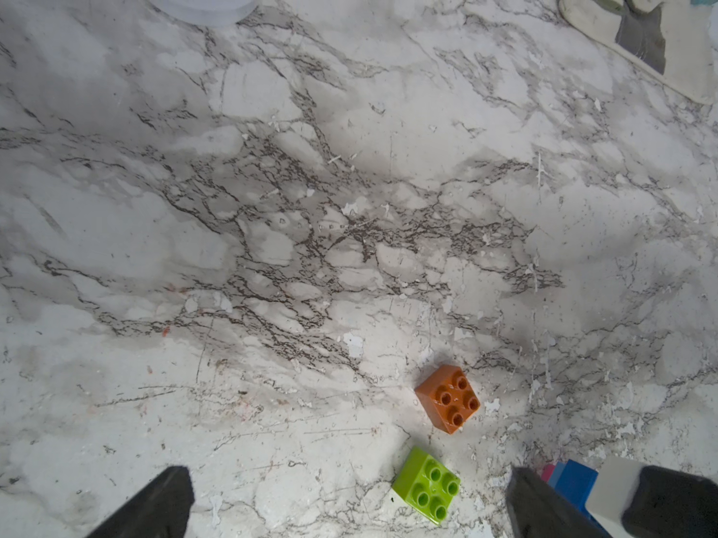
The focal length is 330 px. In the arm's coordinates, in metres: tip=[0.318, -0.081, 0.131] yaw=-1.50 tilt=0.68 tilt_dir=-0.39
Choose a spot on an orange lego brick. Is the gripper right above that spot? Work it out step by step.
Orange lego brick: at (447, 398)
Spot straight below the gripper: (280, 406)
Error right in the image ≈ 0.107 m
Error up in the image ≈ 0.001 m
Image right, in the arm's axes = (cos(yaw), sin(yaw)) = (cos(-1.50), sin(-1.50)) = (0.071, -0.997)
Image up, in the arm's axes = (-sin(yaw), cos(yaw)) = (0.997, 0.071)
Move = error right × image right + error up × image up = 0.107 × (0.071, -0.997) + 0.001 × (0.997, 0.071) = (0.009, -0.107) m
Goal = tip + move = (0.318, -0.081) + (0.009, -0.107) = (0.327, -0.188) m
Length of the move = √(0.009² + (-0.107)²) = 0.107 m
Lined up (within 0.02 m)? 0.107 ≥ 0.02, so no
